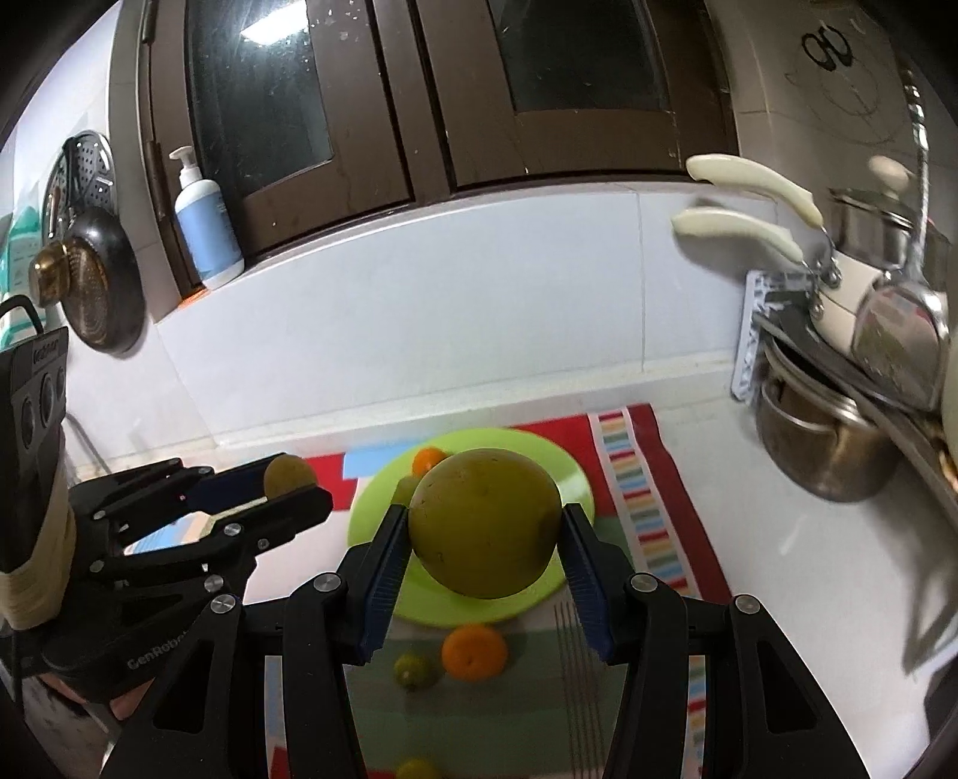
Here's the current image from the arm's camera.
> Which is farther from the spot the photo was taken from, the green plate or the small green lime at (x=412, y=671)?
The green plate
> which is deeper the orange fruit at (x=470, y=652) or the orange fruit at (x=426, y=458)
The orange fruit at (x=426, y=458)
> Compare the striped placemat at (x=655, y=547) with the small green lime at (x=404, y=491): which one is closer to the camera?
The striped placemat
